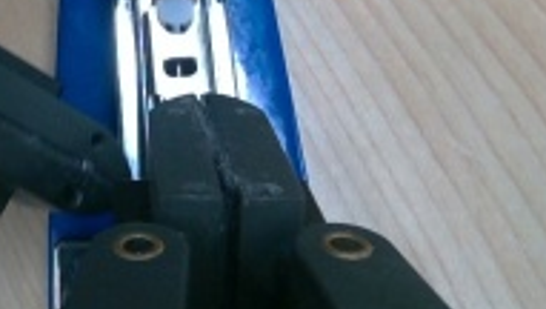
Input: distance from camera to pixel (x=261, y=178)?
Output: 79 mm
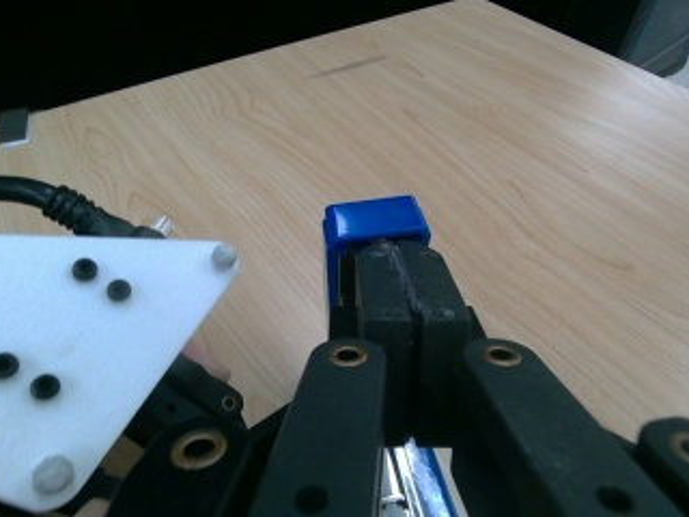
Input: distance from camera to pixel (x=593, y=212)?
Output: 309 mm
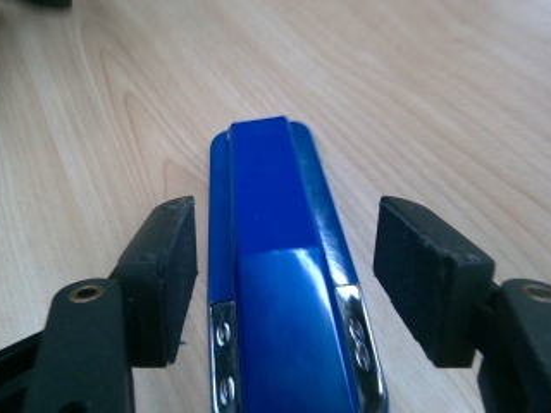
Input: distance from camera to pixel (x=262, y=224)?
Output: 111 mm
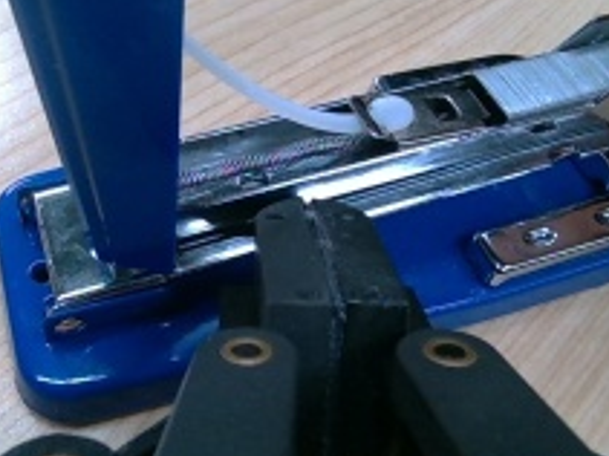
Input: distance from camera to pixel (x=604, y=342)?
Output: 127 mm
